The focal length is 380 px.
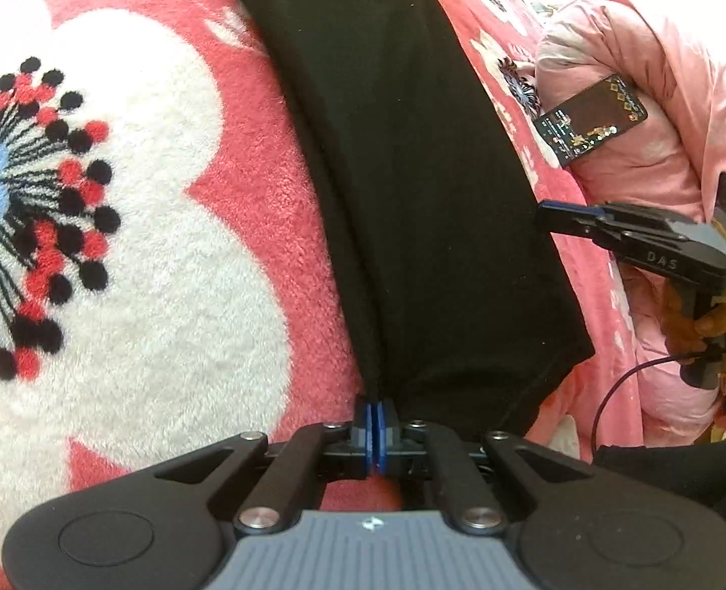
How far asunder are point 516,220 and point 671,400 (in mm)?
474

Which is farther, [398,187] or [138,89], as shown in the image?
[398,187]

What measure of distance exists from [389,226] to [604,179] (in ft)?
1.488

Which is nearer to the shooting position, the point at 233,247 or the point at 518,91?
the point at 233,247

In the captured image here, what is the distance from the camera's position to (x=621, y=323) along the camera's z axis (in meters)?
0.414

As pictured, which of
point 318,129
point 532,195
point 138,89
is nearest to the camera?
point 138,89

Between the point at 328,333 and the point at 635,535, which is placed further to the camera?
the point at 328,333

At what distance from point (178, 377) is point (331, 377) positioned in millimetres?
62

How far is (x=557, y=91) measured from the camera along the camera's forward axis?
16.42 inches

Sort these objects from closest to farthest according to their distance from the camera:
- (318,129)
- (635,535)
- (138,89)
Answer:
1. (635,535)
2. (138,89)
3. (318,129)

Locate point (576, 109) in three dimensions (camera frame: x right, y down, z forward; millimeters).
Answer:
(284, -256, 401)

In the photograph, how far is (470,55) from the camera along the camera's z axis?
1.086 ft

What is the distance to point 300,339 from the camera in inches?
5.63

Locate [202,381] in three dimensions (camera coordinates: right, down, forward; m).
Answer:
(-0.053, 0.028, 0.113)

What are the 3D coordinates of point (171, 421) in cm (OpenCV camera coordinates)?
(-6.1, 3.9, 10.3)

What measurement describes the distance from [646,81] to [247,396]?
0.595 m

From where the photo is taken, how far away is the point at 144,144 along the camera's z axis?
4.50 inches

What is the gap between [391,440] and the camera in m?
0.103

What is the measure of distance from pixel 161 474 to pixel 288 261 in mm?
95

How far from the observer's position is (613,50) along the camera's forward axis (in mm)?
339

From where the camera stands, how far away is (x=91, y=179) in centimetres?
9.9

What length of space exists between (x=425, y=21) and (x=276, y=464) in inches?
12.23

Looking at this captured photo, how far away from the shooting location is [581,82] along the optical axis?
1.271 ft
